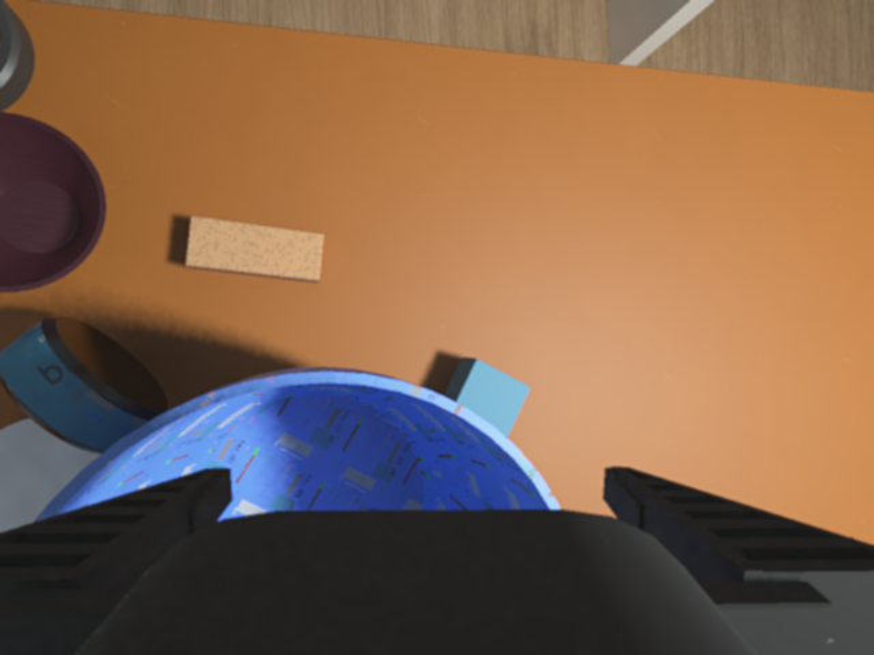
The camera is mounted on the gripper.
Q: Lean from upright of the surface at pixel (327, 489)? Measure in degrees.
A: 90
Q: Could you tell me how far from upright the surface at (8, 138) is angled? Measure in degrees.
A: 34
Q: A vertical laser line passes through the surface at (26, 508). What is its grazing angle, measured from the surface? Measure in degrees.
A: 90
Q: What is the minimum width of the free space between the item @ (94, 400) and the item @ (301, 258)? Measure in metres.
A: 0.066
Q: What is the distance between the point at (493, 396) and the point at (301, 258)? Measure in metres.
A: 0.169
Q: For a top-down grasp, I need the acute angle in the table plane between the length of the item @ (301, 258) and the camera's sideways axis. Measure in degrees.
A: 5
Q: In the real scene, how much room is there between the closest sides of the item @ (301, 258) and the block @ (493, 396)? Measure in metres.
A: 0.125
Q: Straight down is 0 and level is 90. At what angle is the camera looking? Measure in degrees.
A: 15
